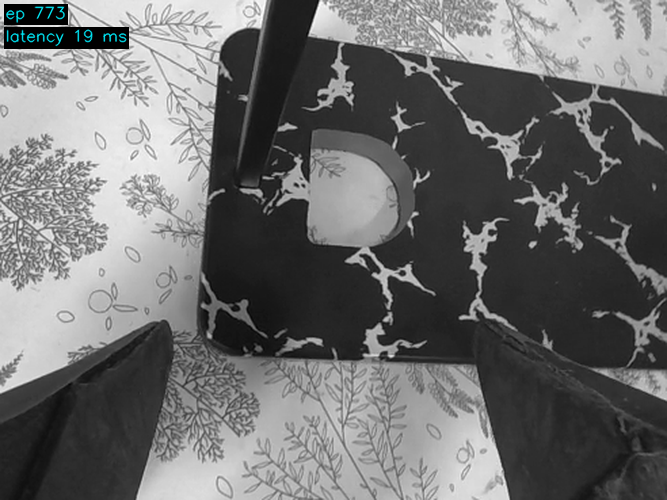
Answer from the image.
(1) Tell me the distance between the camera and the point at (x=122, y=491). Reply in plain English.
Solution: It's 112 millimeters away.
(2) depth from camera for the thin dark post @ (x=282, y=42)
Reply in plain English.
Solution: 131 millimeters from the camera.
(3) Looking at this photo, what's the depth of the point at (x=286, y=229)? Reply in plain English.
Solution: Around 210 millimeters.
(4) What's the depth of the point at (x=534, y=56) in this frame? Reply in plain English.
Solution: Maybe 286 millimeters.
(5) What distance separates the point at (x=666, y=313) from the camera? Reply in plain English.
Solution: 242 millimeters.
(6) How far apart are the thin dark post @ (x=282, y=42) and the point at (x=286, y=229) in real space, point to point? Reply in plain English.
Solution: Looks like 90 millimeters.
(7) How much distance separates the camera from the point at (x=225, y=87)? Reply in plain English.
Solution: Somewhere near 229 millimeters.
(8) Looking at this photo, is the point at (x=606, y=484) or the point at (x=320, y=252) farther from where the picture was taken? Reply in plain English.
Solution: My answer is the point at (x=320, y=252).
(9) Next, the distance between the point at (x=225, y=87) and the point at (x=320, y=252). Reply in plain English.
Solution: roughly 84 millimeters
